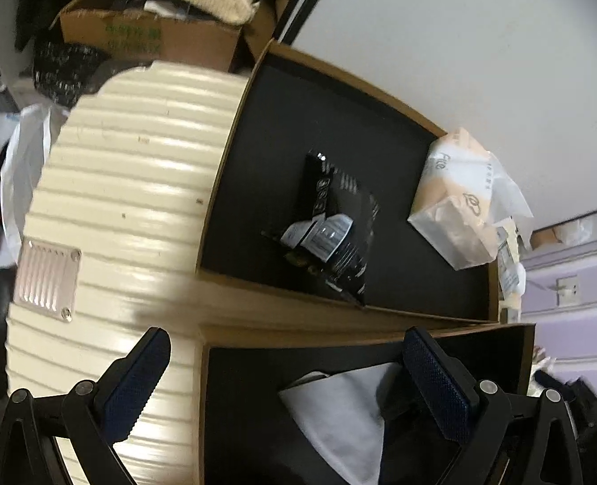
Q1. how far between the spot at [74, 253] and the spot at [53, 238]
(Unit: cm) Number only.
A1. 2.3

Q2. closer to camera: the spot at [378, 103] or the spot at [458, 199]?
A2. spot at [458, 199]

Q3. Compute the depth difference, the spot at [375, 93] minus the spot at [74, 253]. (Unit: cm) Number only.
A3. 11.5

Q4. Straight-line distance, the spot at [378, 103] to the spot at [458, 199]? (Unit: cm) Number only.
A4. 13.7

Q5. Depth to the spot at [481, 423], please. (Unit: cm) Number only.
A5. 4.7

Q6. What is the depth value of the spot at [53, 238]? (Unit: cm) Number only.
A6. 13.3

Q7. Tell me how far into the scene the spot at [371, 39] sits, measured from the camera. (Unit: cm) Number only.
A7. 21.8

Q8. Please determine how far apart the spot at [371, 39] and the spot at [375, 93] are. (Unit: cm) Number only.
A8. 6.1

